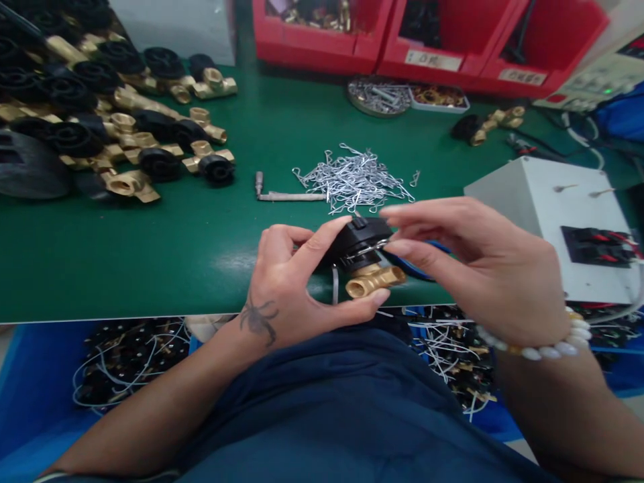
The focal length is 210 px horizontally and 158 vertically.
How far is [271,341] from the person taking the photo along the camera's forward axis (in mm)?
145

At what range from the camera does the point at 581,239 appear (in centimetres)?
21.4

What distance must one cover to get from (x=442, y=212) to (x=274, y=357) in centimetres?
23.4

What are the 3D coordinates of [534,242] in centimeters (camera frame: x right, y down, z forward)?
(10.3, 0.1, 10.7)

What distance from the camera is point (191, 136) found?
0.725ft

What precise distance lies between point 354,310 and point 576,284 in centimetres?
21.0

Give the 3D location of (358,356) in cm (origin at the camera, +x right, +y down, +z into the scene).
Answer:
(4.3, 17.9, 24.2)

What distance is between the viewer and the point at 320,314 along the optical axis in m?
0.143

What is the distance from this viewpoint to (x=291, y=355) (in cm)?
21.6

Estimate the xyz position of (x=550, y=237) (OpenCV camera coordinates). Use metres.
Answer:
(0.215, -0.004, 0.210)

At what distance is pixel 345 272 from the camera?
0.168 meters

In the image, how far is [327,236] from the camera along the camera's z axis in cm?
15.0

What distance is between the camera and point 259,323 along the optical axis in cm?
14.5

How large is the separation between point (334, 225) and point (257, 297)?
0.290 feet

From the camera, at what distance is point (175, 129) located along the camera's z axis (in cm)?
21.5
